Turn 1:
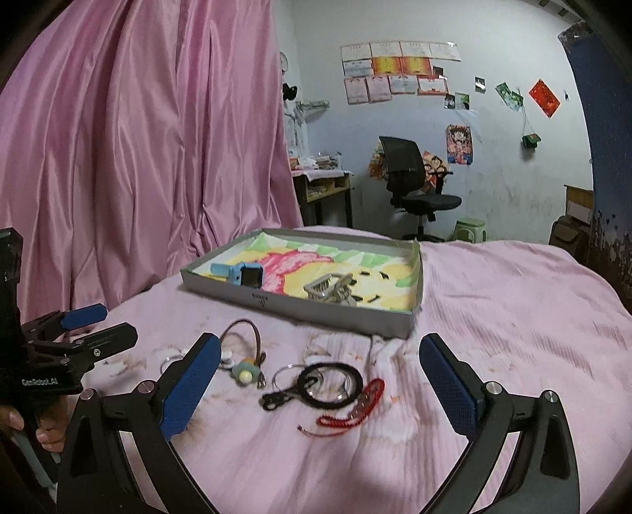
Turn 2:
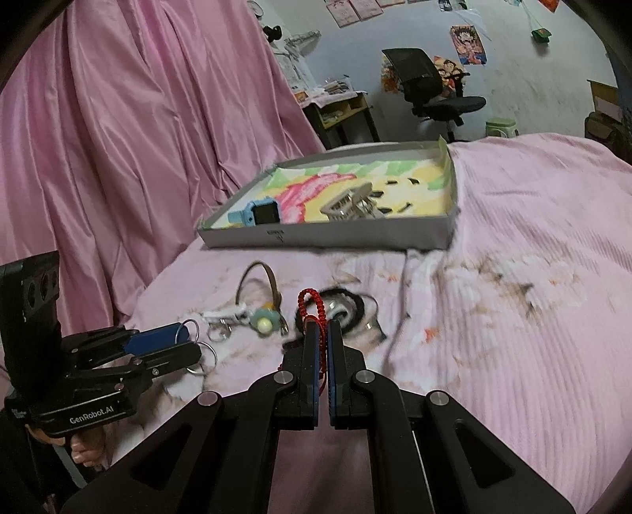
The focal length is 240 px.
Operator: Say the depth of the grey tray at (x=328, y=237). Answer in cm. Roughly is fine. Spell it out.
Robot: twenty-four centimetres
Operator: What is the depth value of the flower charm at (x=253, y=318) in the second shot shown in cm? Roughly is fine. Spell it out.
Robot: eighteen centimetres
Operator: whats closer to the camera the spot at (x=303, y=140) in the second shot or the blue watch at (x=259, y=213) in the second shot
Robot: the blue watch at (x=259, y=213) in the second shot
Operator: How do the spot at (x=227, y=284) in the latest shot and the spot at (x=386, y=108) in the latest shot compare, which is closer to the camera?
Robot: the spot at (x=227, y=284) in the latest shot
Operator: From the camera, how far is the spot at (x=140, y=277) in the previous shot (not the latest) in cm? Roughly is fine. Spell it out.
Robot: forty-six centimetres
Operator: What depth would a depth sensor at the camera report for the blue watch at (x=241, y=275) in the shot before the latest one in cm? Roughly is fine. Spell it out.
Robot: thirty-two centimetres
